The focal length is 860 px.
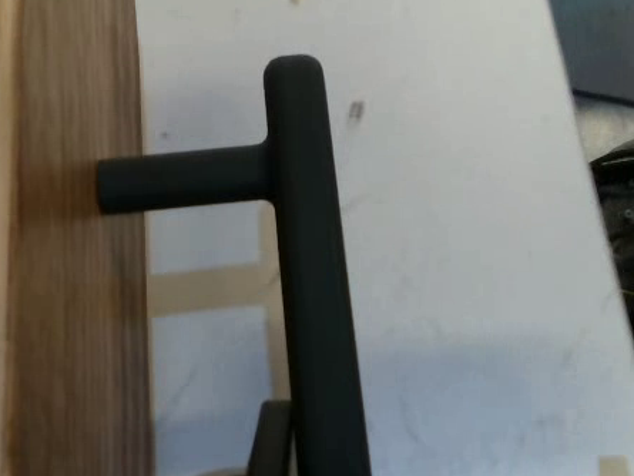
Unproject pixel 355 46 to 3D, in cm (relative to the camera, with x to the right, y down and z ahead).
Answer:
(1.3, -6.5, 29.5)

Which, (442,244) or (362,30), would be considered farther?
(362,30)

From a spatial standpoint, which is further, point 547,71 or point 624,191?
point 624,191

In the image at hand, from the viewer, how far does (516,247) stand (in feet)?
0.85

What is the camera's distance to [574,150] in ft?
0.90

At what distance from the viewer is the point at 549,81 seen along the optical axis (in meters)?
0.28

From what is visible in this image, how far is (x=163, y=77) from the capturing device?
294 mm

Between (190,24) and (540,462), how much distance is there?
18.4cm

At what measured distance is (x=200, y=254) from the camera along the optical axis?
0.27 m

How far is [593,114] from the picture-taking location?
0.94 m

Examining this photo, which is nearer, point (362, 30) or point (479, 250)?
point (479, 250)

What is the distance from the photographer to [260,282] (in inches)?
10.27

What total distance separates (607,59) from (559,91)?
73.9 centimetres

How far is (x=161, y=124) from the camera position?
0.939 ft

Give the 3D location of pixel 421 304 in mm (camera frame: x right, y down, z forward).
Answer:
(31, 20, 255)

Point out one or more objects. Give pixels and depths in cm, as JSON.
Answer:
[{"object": "black handle bar", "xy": [315, 301], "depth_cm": 16.3}]

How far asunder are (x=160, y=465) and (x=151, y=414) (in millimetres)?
15

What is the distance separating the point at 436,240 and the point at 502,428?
0.197 feet
